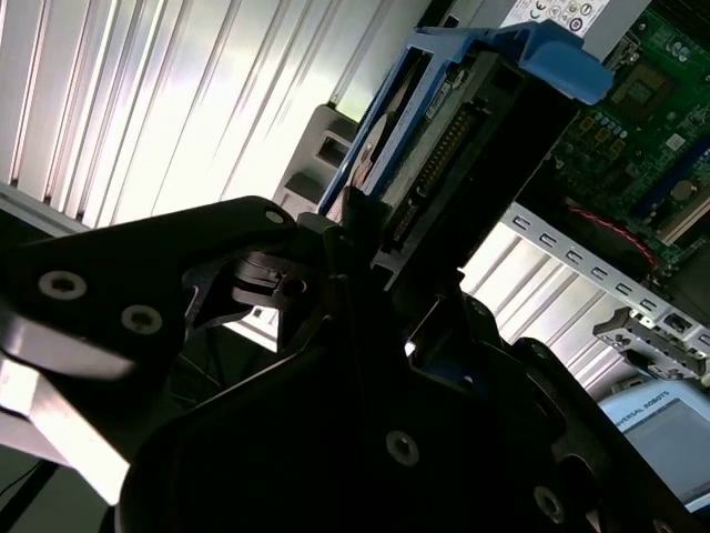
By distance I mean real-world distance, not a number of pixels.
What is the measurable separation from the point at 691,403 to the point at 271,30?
61.0 cm

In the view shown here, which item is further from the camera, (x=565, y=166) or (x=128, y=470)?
(x=565, y=166)

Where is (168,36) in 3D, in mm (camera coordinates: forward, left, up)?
(414, 177, 218)

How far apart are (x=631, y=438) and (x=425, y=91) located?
576 mm

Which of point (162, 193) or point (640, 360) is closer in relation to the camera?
point (640, 360)

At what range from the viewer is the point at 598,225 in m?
0.293

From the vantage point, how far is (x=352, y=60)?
408 mm

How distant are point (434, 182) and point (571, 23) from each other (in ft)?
0.634

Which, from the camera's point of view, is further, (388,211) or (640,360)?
(640,360)

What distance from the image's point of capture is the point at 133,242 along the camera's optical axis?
83 mm

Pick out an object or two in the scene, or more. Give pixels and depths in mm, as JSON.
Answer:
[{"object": "disk", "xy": [444, 123], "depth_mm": 118}]

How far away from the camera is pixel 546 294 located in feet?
1.635

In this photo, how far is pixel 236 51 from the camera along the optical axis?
16.34 inches

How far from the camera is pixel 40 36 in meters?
0.427

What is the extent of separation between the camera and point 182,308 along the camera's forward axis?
0.076m

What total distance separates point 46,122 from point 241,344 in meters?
1.122

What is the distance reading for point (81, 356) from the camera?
6.4 cm

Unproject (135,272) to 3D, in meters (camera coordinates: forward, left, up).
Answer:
(0.077, 0.038, -0.001)
